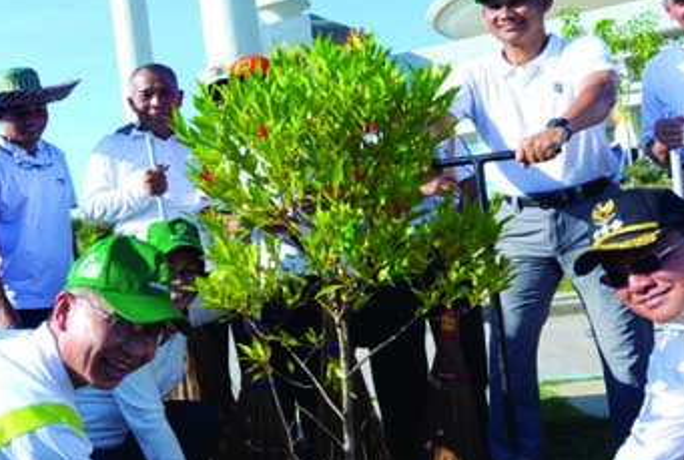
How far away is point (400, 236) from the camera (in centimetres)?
276

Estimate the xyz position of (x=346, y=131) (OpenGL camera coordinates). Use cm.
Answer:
(1, 28, -269)

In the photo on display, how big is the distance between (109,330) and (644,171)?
20.7 meters

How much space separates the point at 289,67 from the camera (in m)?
2.71

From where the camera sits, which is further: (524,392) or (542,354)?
(542,354)

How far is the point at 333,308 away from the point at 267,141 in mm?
588

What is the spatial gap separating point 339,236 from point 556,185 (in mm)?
1489

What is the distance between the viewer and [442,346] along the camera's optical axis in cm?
436

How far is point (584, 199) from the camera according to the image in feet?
12.6

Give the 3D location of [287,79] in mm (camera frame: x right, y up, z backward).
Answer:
(-155, 427, -2658)

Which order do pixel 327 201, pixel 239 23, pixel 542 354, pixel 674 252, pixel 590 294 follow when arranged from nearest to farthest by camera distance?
pixel 674 252 < pixel 327 201 < pixel 590 294 < pixel 542 354 < pixel 239 23

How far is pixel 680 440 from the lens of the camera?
2.58 meters

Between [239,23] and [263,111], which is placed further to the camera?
[239,23]

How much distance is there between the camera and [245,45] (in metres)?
20.6

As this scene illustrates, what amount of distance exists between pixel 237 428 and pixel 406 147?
6.20 feet

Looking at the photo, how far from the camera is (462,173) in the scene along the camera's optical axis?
4.15m

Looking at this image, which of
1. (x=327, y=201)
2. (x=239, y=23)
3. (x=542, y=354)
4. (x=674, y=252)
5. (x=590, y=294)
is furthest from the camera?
(x=239, y=23)

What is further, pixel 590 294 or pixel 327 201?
pixel 590 294

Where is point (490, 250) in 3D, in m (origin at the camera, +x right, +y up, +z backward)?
(0.47, -0.06, -2.98)

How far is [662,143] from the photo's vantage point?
13.0 feet

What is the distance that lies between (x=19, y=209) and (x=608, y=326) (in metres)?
2.85

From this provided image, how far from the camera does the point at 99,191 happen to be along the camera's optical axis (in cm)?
463

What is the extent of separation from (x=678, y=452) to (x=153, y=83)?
302cm
